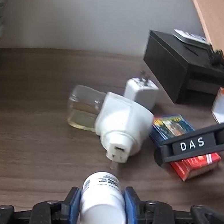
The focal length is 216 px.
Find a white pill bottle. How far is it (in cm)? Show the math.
Position in the image: (101, 206)
Edges: (80, 206), (124, 206)
Size in the image = 124 - 80 = 44 px
Real size ≈ 2.7 cm
Distance from the camera = focal length * real size / size in the image = 216 * 2.7 / 44 = 13.3 cm
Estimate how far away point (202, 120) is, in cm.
31.9
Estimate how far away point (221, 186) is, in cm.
22.2
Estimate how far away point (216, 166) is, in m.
0.246
